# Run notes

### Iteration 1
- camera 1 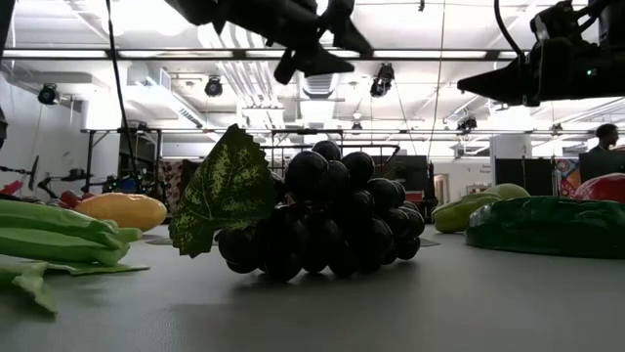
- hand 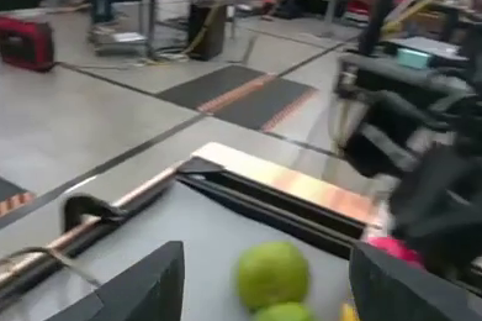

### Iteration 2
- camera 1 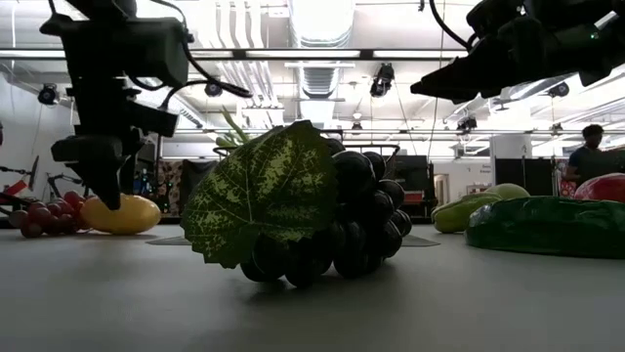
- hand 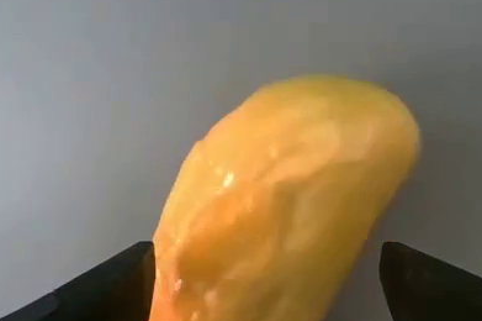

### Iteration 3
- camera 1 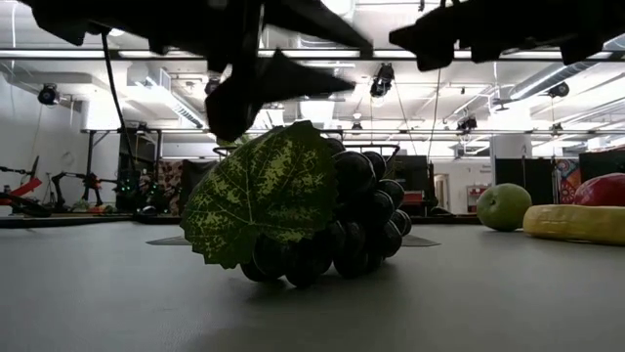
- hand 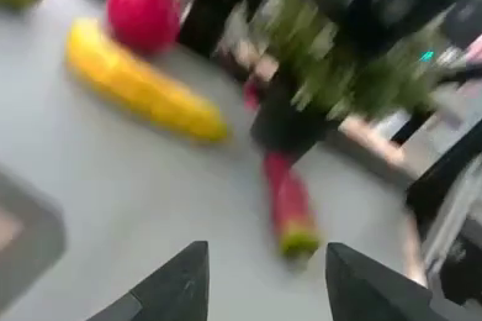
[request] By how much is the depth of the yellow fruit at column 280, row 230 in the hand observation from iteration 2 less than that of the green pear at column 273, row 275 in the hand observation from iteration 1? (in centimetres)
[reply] 29.3 centimeters
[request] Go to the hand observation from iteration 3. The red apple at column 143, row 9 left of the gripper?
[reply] yes
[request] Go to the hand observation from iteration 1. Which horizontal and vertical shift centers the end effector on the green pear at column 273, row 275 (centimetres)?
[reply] right 2.8 centimeters, down 15.8 centimeters
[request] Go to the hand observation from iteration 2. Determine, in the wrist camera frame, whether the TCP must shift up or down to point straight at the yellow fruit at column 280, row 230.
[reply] up
